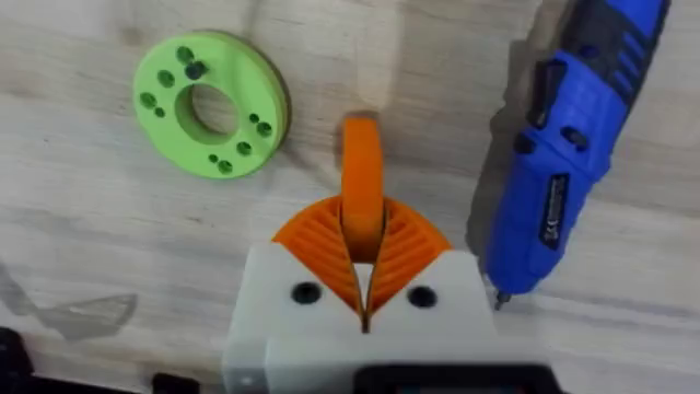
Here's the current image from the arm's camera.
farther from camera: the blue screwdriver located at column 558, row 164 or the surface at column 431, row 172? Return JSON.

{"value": "surface at column 431, row 172"}

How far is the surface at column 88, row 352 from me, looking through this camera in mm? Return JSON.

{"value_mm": 393}

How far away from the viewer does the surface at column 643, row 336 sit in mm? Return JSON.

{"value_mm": 327}

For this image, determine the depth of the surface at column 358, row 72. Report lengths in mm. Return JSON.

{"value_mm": 238}

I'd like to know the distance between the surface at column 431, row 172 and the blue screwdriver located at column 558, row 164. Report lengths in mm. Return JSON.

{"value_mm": 78}

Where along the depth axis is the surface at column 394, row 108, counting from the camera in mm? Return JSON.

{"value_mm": 247}

